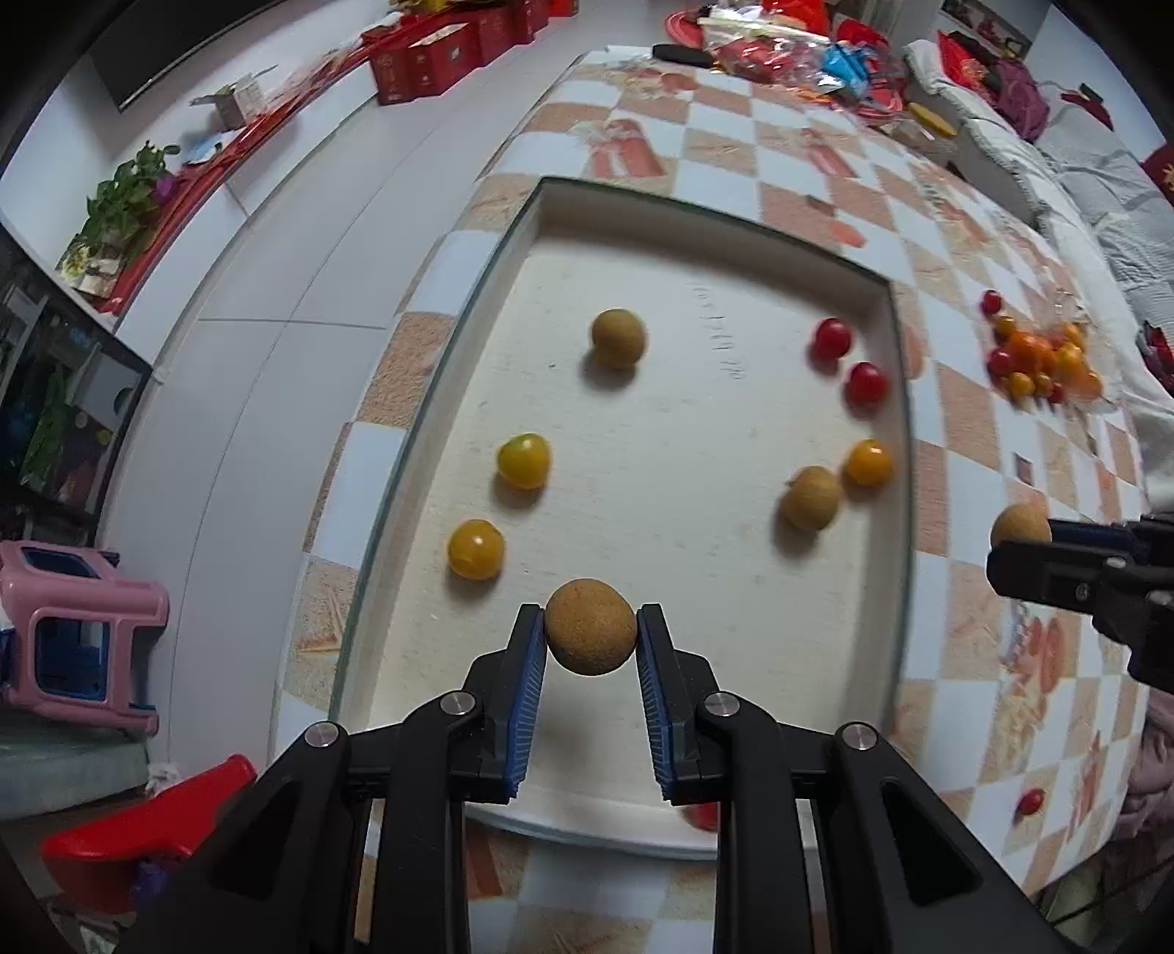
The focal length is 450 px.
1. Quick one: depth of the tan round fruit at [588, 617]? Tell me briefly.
Maybe 0.111 meters.
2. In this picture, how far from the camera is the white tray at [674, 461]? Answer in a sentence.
It's roughly 0.193 meters from the lens.
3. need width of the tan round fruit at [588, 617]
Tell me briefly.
Probably around 0.023 meters.
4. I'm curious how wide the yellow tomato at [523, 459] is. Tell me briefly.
Around 0.021 meters, I'd say.
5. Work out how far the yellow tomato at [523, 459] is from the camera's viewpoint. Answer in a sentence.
It's about 0.172 meters away.
